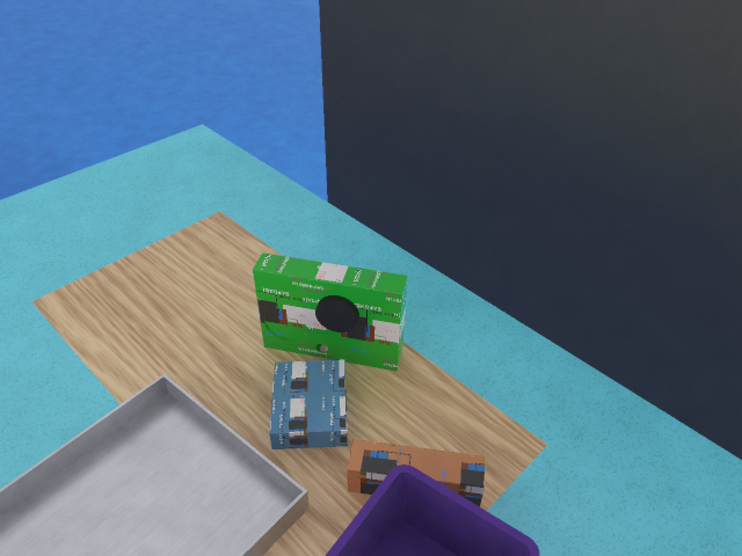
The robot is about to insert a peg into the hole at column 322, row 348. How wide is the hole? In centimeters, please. 1.5
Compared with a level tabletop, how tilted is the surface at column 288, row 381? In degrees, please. 0
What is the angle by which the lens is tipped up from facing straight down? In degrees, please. 49
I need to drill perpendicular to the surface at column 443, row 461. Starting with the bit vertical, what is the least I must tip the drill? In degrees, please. 0
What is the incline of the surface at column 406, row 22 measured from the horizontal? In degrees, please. 90
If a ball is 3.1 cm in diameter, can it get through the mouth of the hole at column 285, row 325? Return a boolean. true
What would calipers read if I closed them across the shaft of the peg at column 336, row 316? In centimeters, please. 4.7
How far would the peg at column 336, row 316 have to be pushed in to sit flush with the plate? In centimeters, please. 0.9
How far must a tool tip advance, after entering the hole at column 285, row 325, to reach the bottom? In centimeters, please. 0.3
